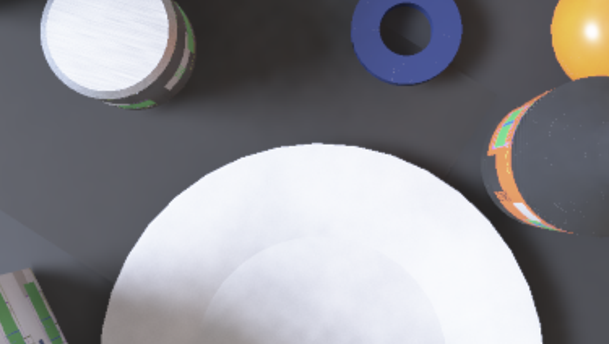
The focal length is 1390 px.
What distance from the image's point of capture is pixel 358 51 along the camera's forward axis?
82.8 cm

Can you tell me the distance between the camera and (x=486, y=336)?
831mm

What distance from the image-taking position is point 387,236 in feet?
2.747

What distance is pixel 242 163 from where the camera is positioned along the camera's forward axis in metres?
0.829

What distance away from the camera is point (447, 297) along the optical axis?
83.6 cm

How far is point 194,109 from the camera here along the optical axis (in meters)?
0.849

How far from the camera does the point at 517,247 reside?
0.843 m

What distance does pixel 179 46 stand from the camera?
0.760m

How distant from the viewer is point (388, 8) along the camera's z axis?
2.717 feet
